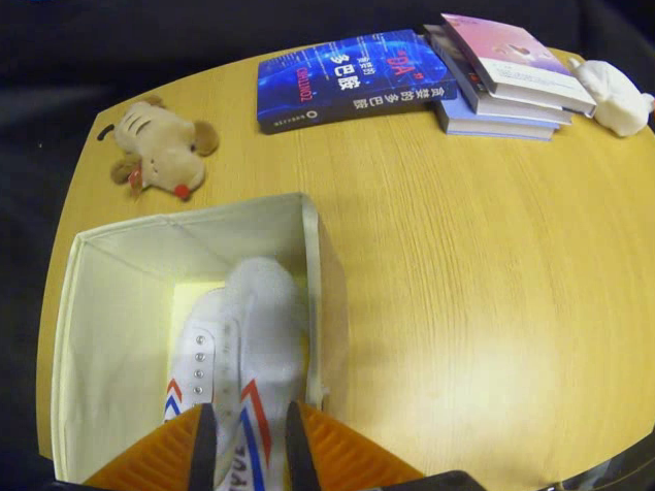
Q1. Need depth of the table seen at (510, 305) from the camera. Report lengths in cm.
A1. 31.1 centimeters.

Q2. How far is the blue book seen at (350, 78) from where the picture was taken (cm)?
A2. 40.4 centimeters.

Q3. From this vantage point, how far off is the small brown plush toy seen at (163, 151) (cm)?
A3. 40.6 centimeters.

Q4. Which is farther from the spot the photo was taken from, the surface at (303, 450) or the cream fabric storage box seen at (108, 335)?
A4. The cream fabric storage box seen at (108, 335).

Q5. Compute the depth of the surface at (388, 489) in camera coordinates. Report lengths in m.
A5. 0.066 meters.

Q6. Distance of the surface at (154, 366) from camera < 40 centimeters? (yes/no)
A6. Yes.

